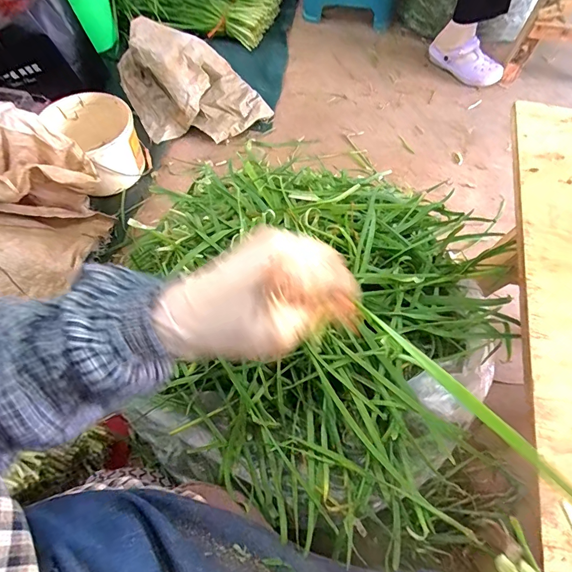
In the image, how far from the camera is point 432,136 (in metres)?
1.08

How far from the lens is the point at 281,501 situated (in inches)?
15.67

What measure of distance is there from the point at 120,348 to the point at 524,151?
419 mm

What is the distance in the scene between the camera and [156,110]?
3.194 feet

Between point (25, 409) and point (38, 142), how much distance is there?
2.208 ft

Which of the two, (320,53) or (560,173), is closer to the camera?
(560,173)

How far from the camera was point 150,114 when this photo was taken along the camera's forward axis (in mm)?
967

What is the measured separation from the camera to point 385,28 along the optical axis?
48.99 inches

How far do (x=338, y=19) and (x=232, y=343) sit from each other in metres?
1.40

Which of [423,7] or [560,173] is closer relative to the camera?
[560,173]

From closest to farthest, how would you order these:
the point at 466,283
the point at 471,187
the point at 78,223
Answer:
the point at 466,283
the point at 78,223
the point at 471,187

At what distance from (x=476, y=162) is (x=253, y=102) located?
24.72 inches

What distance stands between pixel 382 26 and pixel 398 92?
272 mm

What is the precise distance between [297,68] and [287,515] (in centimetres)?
120.9

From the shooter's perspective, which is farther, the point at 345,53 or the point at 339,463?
the point at 345,53

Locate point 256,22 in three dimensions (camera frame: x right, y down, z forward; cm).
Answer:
(-9.0, -78.9, 114.6)

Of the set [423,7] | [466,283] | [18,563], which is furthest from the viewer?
[423,7]

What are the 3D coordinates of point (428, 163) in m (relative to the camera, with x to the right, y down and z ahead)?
(0.383, -0.330, 1.028)

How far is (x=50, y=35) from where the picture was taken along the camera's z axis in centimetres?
68.9

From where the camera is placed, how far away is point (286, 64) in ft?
3.98

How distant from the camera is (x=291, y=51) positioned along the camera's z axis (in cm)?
121.4

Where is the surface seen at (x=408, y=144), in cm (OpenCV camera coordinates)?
(33.9, -39.0, 105.6)

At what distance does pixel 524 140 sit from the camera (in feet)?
1.31
